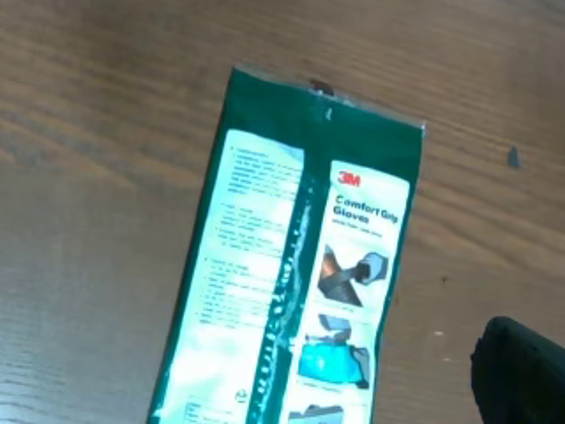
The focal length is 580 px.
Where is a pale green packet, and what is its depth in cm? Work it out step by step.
Pixel: (263, 398)
Endpoints: (188, 265), (384, 312)
Span in pixels = √((384 − 188)² + (312 − 265)²) = 202 px
Physical span ≈ 12.9 cm
Distance from the camera = focal length × physical span ÷ span in pixels = 580 × 12.9 ÷ 202 = 37.0 cm
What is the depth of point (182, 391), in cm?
33.3
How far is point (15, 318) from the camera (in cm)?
32.7
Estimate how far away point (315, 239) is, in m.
0.36
